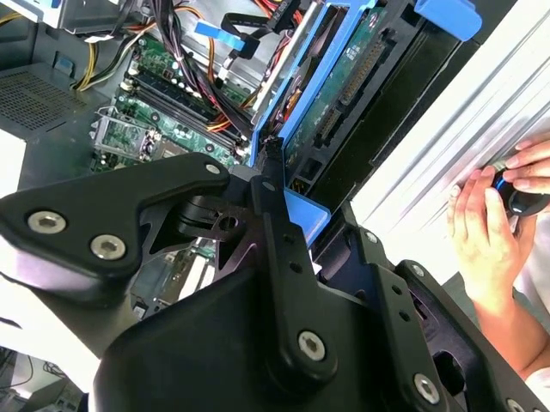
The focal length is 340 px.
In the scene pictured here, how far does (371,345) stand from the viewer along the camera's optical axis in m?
0.079

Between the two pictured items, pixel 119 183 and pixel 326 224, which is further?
pixel 326 224

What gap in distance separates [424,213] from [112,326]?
1.559ft

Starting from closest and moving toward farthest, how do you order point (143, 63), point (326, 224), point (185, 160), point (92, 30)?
point (185, 160)
point (326, 224)
point (92, 30)
point (143, 63)

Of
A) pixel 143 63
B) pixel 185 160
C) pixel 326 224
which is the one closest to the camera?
pixel 185 160

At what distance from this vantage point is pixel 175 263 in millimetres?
477

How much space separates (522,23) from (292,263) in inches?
16.55

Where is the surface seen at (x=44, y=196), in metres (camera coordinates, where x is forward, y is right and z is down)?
(0.068, -0.046, -0.001)

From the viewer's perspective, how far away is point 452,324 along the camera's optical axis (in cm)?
9.7

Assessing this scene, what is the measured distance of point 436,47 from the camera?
10.9 centimetres

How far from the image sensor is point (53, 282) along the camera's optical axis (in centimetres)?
6.1

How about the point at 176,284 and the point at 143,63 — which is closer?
the point at 143,63

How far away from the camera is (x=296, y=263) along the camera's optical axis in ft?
0.274

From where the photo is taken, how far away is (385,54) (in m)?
0.112

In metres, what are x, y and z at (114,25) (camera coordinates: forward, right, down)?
(0.300, -0.141, -0.159)

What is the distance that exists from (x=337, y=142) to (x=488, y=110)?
14.29 inches

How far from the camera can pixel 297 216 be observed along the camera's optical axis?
0.125m

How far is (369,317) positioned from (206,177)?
0.059 meters

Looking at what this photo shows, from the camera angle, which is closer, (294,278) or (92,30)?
(294,278)

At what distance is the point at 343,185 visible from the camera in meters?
0.134

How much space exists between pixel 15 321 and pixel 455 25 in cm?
13.5

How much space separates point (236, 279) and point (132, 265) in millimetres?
24

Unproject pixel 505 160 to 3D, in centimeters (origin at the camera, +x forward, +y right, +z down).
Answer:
(40.8, 28.0, -5.2)
